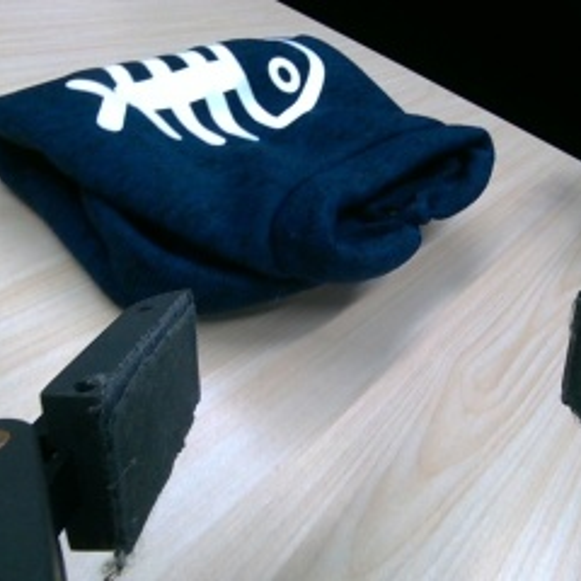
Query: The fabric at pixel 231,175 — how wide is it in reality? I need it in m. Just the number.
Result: 0.200
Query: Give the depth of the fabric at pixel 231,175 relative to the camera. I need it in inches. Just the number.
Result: 8.0
